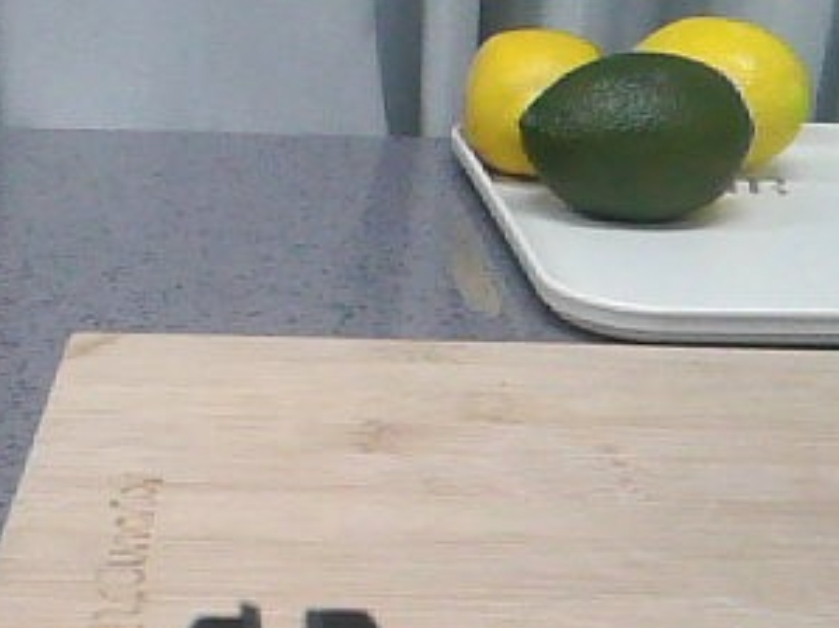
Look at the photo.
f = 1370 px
Not the length, the width: how wide is the lime located at (635,135)?
Answer:
0.077 meters
the depth at the lime located at (635,135)?
Answer:
0.514 meters
